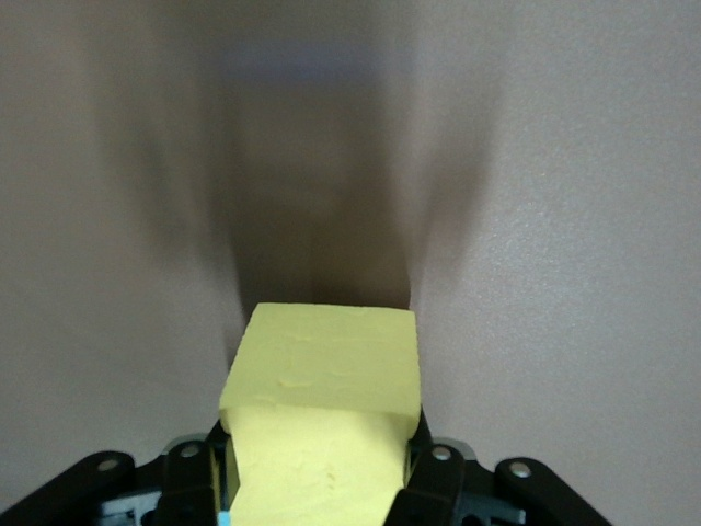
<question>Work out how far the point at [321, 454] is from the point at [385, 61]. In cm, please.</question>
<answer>13</answer>
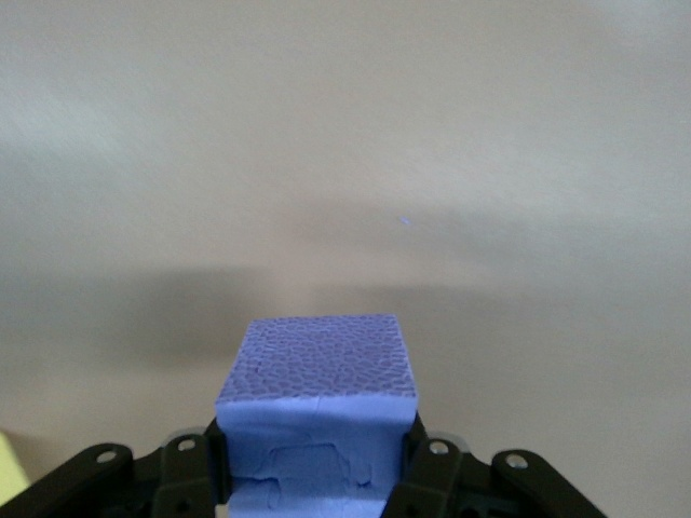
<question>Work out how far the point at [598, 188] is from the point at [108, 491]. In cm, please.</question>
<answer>35</answer>
